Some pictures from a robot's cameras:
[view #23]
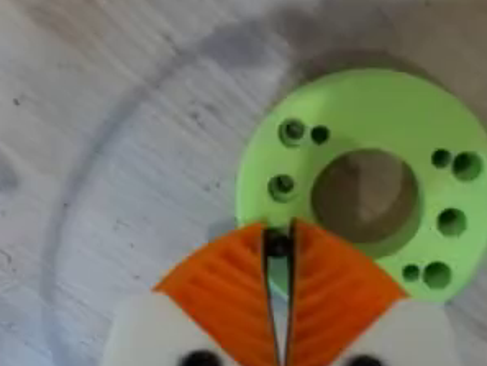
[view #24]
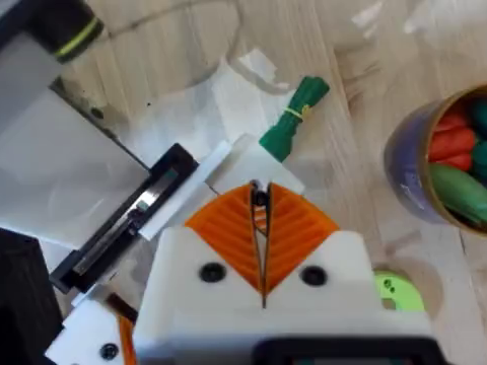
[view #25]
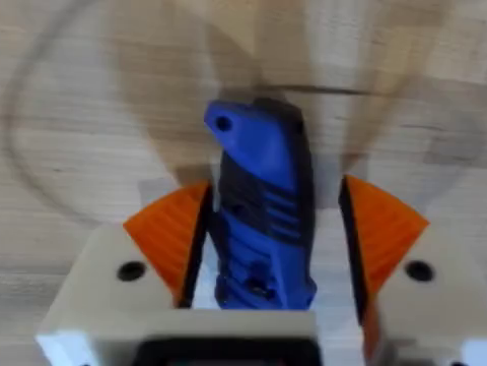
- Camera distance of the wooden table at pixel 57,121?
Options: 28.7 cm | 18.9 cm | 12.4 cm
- 18.9 cm
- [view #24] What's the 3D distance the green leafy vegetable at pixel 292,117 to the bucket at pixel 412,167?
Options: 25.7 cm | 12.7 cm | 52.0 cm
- 12.7 cm
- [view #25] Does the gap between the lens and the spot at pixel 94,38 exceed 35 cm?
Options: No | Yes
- No
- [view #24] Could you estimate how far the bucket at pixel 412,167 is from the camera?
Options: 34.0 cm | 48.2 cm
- 34.0 cm
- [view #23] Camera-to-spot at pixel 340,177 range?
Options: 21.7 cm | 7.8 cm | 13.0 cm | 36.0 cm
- 21.7 cm
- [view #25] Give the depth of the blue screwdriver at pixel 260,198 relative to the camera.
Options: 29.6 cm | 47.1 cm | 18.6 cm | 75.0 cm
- 18.6 cm
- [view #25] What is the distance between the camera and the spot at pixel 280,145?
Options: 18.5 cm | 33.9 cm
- 18.5 cm
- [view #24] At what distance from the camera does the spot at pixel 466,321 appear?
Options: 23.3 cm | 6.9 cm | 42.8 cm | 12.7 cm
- 42.8 cm
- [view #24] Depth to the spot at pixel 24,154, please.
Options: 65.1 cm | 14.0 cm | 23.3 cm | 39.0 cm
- 14.0 cm
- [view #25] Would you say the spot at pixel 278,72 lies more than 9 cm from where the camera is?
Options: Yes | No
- Yes
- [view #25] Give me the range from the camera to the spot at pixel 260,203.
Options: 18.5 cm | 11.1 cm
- 18.5 cm
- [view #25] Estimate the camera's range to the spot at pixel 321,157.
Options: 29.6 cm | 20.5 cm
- 20.5 cm
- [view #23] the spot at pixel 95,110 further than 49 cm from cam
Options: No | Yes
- No
